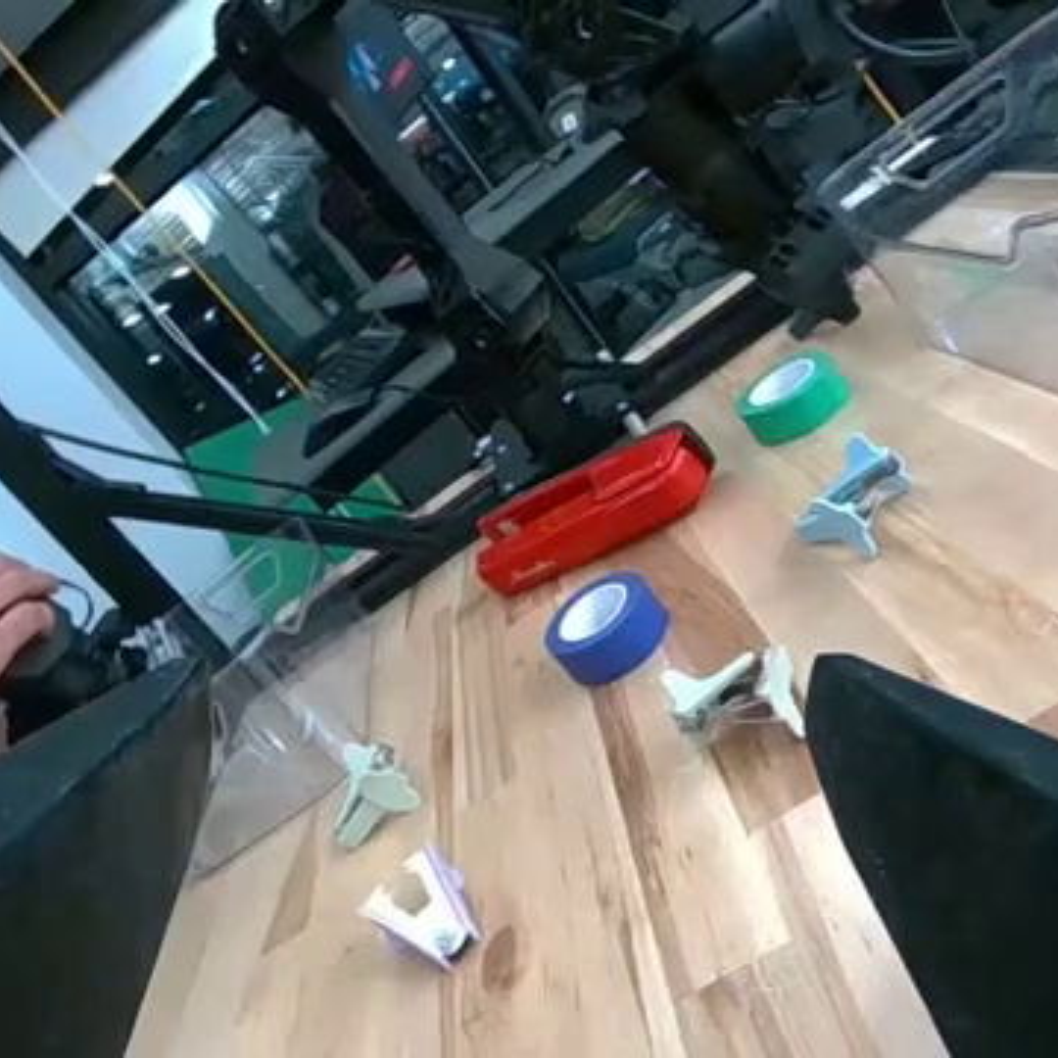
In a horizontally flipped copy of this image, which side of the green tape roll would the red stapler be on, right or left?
right
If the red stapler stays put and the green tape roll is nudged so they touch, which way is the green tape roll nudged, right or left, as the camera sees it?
left
